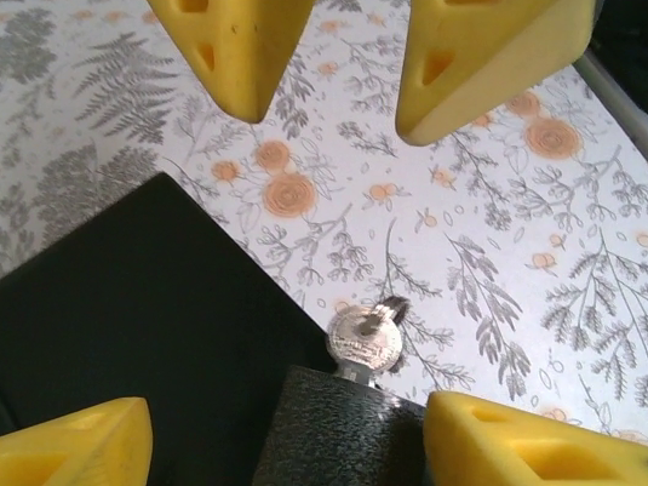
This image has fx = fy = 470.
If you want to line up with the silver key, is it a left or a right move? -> right
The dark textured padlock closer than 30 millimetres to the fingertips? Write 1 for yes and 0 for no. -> 1
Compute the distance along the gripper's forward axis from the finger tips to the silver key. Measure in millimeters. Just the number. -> 18
